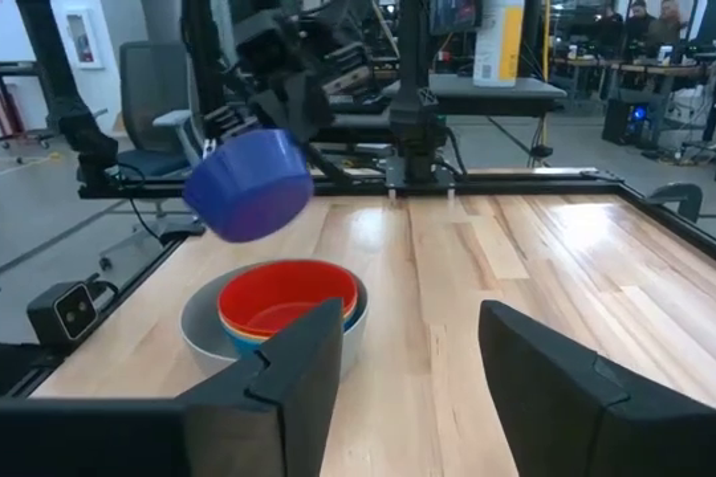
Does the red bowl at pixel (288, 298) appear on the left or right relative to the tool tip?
left
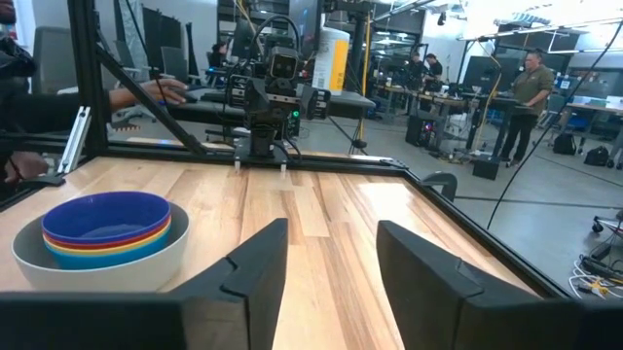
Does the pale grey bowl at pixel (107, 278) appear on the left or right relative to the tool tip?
left
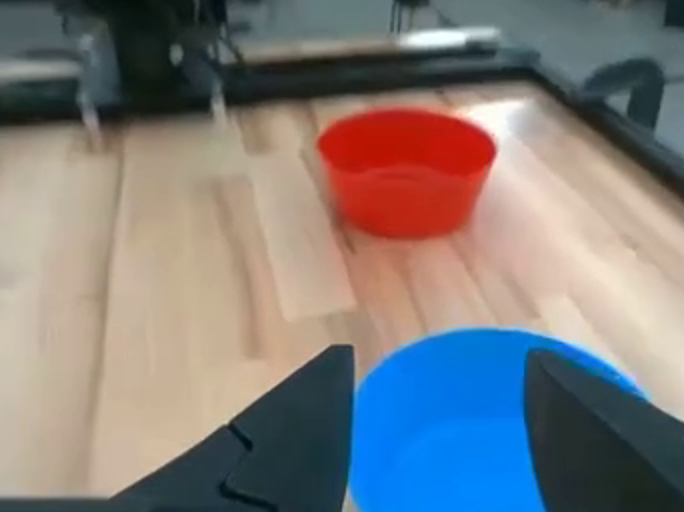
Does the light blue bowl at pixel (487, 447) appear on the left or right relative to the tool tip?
right
